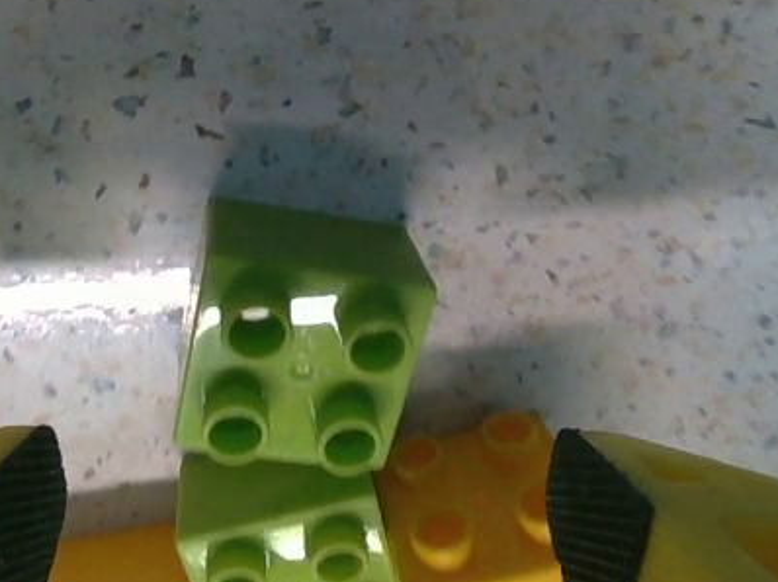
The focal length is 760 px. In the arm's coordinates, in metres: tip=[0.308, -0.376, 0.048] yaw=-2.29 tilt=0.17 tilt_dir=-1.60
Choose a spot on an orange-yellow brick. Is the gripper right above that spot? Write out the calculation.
Orange-yellow brick: at (472, 522)
Spot straight below the gripper: (293, 401)
Error right in the image: about 0.028 m
Error up in the image: about -0.022 m
Image right, in the arm's axes = (cos(yaw), sin(yaw)) = (cos(-2.29), sin(-2.29)) = (-0.659, -0.752)
Image up, in the arm's axes = (-sin(yaw), cos(yaw)) = (0.752, -0.659)
Move = error right * image right + error up * image up = 0.028 * (-0.659, -0.752) + (-0.022) * (0.752, -0.659) = (-0.035, -0.007) m
Target = tip + move = (0.308, -0.376) + (-0.035, -0.007) = (0.273, -0.383) m
Distance to move = sqrt((-0.035)^2 + (-0.007)^2) = 0.036 m
Lined up (within 0.02 m)? 0.036 >= 0.02, so no
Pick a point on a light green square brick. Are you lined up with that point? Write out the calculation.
Light green square brick: at (300, 336)
Spot straight below the gripper: (293, 401)
Error right in the image: about 0.001 m
Error up in the image: about 0.011 m
Image right, in the arm's axes = (cos(yaw), sin(yaw)) = (cos(-2.29), sin(-2.29)) = (-0.659, -0.752)
Image up, in the arm's axes = (-sin(yaw), cos(yaw)) = (0.752, -0.659)
Move = error right * image right + error up * image up = 0.001 * (-0.659, -0.752) + 0.011 * (0.752, -0.659) = (0.008, -0.008) m
Target = tip + move = (0.308, -0.376) + (0.008, -0.008) = (0.316, -0.384) m
Distance to move = sqrt(0.008^2 + (-0.008)^2) = 0.011 m
Lined up (within 0.02 m)? 0.011 < 0.02, so yes
